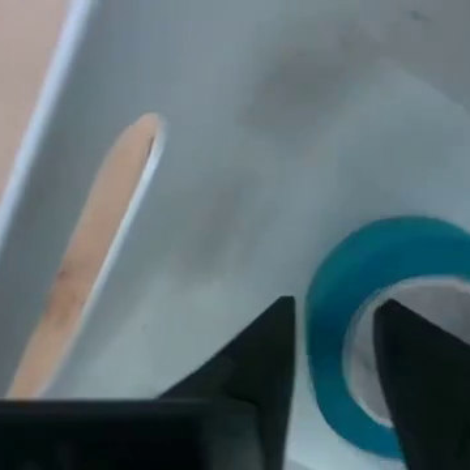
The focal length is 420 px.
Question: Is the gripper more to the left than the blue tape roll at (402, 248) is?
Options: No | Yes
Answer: Yes

